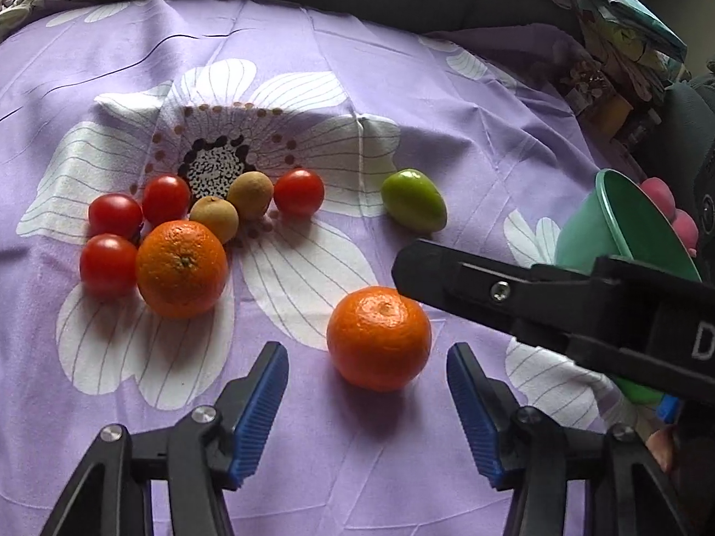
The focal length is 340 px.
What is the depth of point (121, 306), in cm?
12.4
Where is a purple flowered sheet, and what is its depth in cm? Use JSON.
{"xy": [366, 511], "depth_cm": 11.0}
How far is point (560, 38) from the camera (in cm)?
46.0
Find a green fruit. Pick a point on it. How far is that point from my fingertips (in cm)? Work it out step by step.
Where the fingertips would meet: pixel (372, 353), depth ≈ 13.1 cm
Green fruit: pixel (412, 199), depth ≈ 19.3 cm
Ahead = object depth - fingertip depth = 19.3 - 13.1 = 6.2 cm
Right of the fingertips ≈ 2.3 cm
Down from the fingertips ≈ -7.3 cm
Total distance = sqrt(ahead^2 + right^2 + down^2) = sqrt(6.2^2 + 2.3^2 + (-7.3)^2) = 9.8 cm
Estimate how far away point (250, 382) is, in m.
0.091
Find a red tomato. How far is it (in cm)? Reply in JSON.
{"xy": [107, 263], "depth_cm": 11.0}
